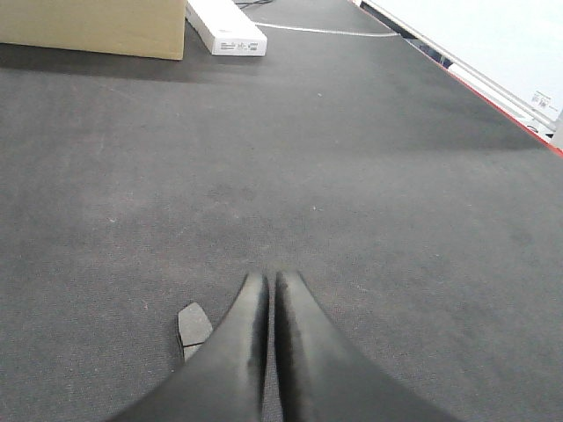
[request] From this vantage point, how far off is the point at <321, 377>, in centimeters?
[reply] 7.4
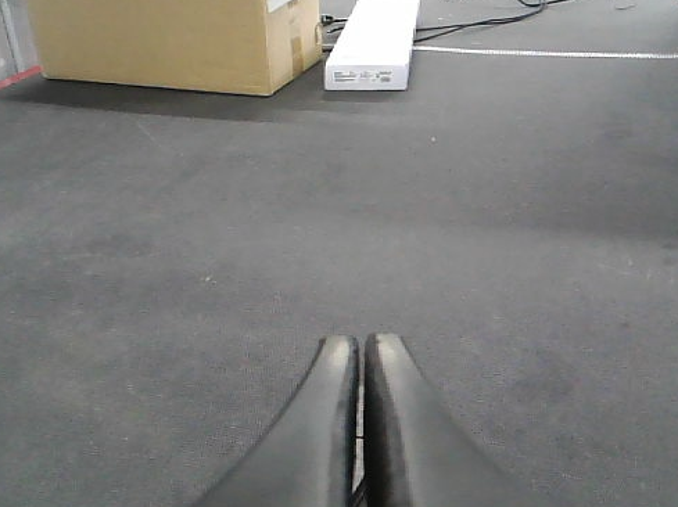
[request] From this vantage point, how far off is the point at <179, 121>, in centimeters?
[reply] 104.5
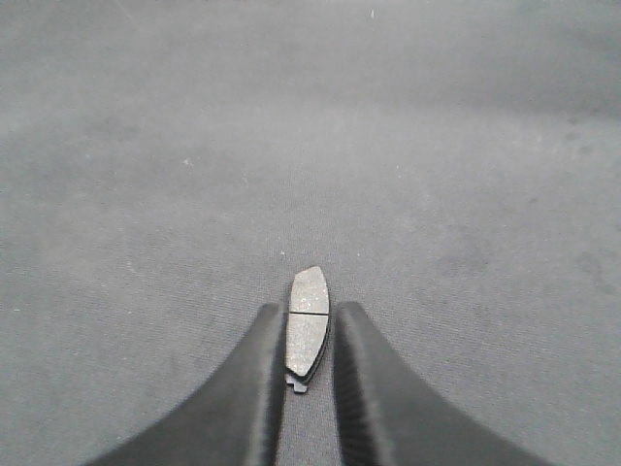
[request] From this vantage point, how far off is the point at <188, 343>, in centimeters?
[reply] 39.3
